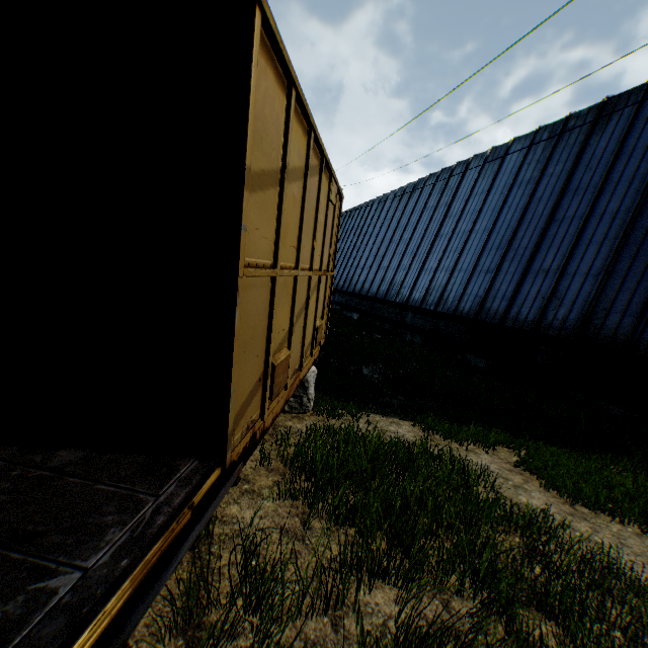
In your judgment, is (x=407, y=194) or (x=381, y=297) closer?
(x=381, y=297)

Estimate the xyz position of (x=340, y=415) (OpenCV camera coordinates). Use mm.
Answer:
(310, 1699, 6008)

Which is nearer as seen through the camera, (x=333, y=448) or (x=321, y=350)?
(x=333, y=448)

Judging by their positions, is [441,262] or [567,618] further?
[441,262]

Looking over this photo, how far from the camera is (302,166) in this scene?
3568mm

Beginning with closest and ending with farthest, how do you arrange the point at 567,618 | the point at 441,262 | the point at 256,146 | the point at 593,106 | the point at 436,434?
the point at 256,146 < the point at 567,618 < the point at 436,434 < the point at 593,106 < the point at 441,262

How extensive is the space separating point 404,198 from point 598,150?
575 inches

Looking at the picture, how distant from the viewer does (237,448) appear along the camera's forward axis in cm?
270

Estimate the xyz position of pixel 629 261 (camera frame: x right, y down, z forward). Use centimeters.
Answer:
(928, -189, 985)

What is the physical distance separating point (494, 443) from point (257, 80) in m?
6.53

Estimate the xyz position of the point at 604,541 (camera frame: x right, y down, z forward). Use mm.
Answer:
(3465, 2679, 3996)

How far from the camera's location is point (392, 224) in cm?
2606

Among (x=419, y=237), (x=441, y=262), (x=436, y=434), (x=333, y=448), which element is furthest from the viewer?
(x=419, y=237)

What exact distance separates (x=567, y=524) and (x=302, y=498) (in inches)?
137

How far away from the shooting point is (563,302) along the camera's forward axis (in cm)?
1120

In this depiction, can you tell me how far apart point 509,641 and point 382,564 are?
1.04 metres

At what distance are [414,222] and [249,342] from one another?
22.6m

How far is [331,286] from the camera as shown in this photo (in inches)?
284

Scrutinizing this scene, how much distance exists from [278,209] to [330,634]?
3.33 meters

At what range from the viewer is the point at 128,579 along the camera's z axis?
1.52 metres

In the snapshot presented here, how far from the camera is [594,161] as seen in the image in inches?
478

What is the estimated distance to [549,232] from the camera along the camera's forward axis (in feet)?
41.8

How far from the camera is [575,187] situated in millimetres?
12445
